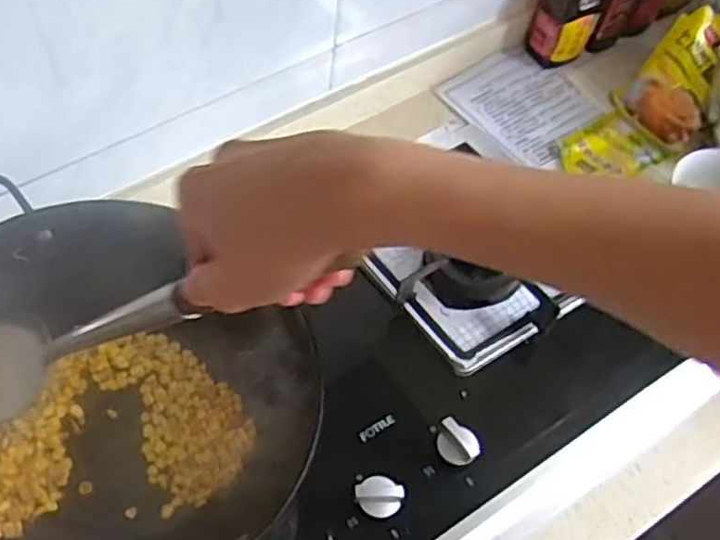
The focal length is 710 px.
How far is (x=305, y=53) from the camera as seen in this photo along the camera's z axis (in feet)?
2.76

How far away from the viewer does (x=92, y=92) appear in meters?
0.69

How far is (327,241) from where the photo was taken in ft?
0.94

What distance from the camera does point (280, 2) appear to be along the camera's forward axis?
766mm

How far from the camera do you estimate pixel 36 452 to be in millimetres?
570

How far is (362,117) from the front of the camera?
971 mm

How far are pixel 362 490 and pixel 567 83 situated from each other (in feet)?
2.13

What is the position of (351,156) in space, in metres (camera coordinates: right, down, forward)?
(-0.005, -0.039, 0.272)

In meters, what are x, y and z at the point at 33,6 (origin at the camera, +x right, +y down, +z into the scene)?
(-0.267, -0.209, 0.590)

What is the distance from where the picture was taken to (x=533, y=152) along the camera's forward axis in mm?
972

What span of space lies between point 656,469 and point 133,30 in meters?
0.66

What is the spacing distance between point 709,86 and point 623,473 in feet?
1.66

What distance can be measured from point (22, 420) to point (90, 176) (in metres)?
0.29

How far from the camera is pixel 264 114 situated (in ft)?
2.81

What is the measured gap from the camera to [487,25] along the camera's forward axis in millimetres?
1017

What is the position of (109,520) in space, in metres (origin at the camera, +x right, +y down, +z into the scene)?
(-0.210, 0.210, 0.548)

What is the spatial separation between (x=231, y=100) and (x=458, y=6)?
32.7cm
